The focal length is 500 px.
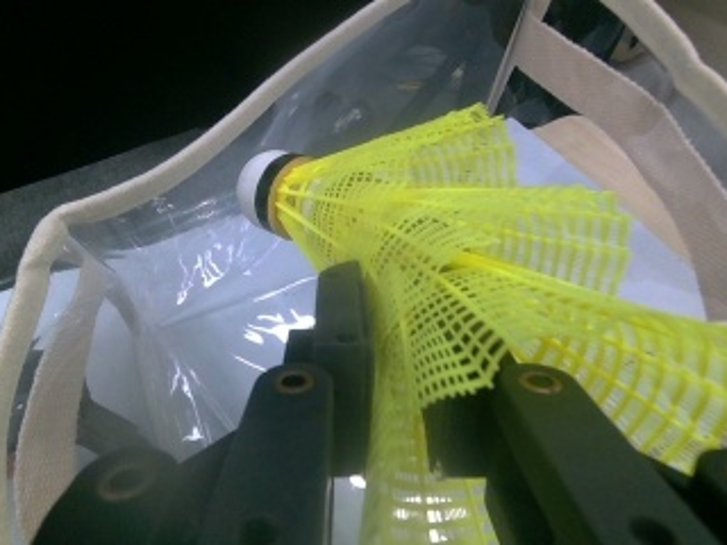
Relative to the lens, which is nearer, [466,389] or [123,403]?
[466,389]

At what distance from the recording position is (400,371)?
86mm

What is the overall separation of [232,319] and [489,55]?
22.4 cm

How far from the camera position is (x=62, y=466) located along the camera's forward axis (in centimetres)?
16.3

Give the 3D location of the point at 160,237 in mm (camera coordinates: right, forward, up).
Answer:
(-157, 373, 27)

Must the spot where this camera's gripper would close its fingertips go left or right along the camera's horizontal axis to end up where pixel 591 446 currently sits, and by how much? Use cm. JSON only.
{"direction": "right", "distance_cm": 2.3}

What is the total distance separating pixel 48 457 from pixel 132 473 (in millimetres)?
132

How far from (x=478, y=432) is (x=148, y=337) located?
290 millimetres

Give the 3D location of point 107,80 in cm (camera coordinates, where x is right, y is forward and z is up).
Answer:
(-49.8, 93.6, 37.4)

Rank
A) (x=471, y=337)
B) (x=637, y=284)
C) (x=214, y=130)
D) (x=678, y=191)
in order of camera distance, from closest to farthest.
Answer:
1. (x=471, y=337)
2. (x=214, y=130)
3. (x=678, y=191)
4. (x=637, y=284)

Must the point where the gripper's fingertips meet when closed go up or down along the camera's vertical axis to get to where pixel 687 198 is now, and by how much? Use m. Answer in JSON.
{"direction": "up", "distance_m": 0.036}

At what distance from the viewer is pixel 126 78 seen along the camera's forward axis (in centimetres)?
94.7

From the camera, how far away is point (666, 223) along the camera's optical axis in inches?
16.71

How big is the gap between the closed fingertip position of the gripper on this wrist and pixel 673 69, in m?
0.141

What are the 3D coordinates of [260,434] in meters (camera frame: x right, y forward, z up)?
(-0.013, 0.060, -0.020)

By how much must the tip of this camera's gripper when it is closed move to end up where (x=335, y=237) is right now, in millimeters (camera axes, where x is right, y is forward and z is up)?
(-12, 24, 16)

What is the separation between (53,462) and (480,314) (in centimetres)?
15.5

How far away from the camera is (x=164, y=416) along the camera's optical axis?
11.30 inches

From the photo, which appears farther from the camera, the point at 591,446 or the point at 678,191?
the point at 678,191

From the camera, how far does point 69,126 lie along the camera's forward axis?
994 mm

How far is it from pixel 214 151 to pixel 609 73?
176 millimetres

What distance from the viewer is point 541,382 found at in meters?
0.075

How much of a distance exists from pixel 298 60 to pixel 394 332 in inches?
4.52

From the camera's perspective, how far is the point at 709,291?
189mm

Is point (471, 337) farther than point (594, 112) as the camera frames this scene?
No

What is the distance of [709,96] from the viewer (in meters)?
0.161

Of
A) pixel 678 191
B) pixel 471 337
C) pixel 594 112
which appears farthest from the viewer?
pixel 594 112
